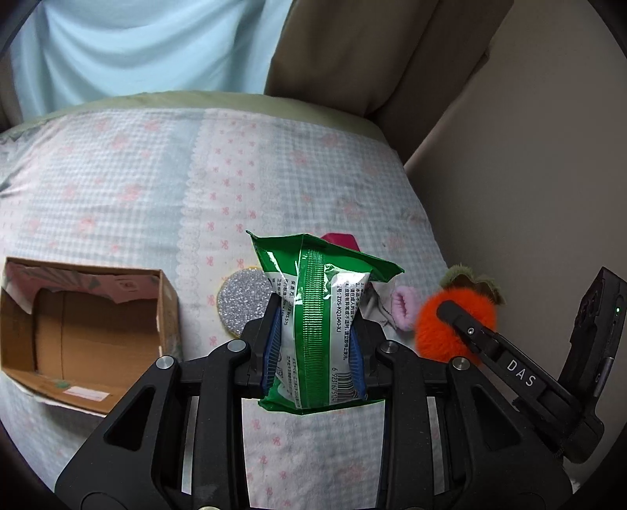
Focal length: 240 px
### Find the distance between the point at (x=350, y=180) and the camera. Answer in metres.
0.526m

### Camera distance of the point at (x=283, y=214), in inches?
17.0in

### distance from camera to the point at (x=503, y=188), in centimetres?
48.5cm

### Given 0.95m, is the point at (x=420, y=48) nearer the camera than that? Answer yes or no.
Yes

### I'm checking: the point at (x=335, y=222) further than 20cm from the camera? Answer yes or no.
Yes

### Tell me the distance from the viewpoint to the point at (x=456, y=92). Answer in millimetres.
568mm

